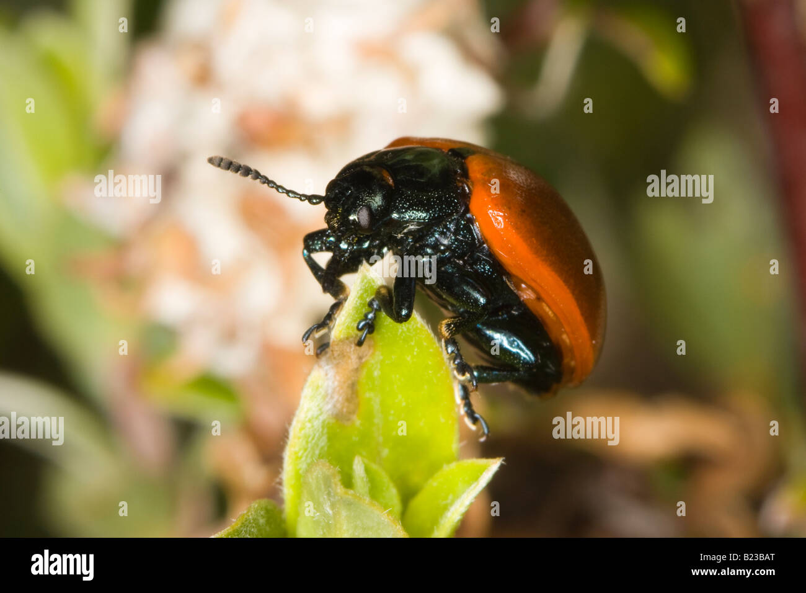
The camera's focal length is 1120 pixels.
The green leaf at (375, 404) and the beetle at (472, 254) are 10mm apart.
